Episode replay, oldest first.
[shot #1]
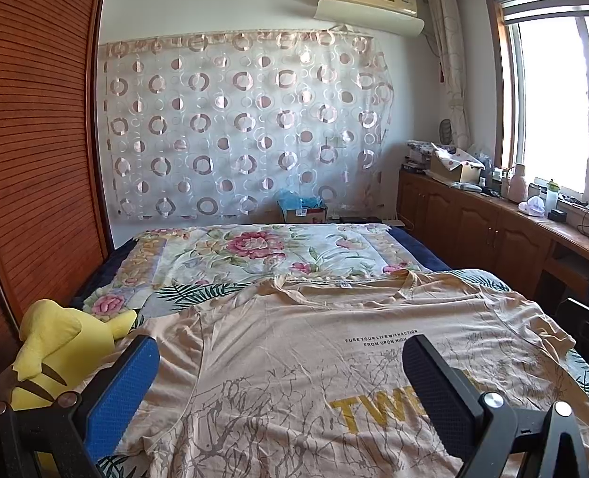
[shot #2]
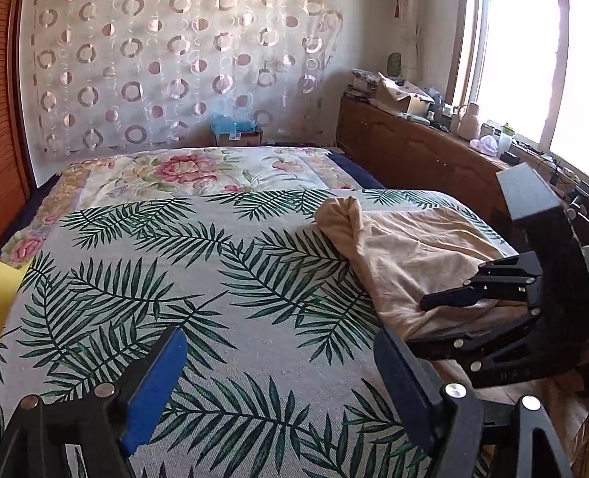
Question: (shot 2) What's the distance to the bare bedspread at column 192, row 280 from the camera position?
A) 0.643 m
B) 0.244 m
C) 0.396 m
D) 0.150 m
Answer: B

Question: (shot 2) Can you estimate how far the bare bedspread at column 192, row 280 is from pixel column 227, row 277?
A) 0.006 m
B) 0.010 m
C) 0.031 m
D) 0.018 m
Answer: C

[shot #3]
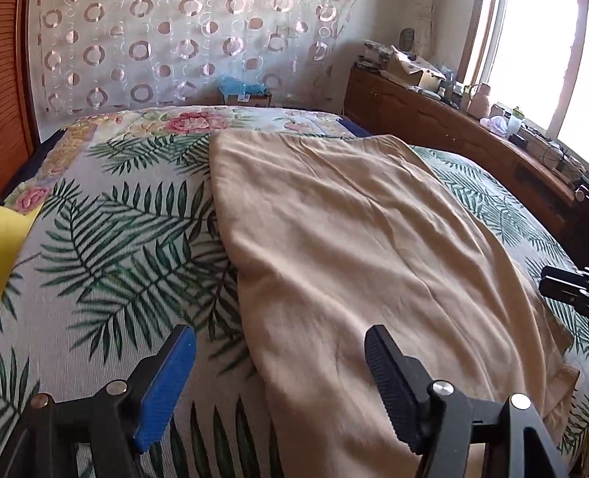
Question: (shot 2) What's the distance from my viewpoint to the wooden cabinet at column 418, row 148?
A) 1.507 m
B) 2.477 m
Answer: A

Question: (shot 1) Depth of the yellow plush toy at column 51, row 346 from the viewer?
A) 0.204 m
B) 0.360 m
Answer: B

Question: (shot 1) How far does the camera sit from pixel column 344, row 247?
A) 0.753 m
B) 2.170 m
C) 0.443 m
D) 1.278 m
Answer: D

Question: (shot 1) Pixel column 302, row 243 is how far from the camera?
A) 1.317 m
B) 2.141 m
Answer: A

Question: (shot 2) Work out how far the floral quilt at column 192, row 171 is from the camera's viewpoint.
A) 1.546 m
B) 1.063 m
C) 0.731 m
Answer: B

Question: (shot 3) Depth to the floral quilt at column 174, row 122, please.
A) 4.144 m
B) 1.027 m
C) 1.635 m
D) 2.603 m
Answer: B

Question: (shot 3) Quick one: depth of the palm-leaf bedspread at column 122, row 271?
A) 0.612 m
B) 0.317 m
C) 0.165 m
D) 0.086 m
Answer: C

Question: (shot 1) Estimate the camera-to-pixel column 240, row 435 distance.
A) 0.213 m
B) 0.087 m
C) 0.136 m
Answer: A

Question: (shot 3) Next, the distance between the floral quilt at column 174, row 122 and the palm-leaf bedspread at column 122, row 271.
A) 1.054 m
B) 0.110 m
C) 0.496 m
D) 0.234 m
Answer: A

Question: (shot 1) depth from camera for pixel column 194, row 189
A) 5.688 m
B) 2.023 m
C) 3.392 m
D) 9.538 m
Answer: B

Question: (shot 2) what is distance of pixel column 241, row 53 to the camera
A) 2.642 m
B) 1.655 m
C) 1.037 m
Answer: B

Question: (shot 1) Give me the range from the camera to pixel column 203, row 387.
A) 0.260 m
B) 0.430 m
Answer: A

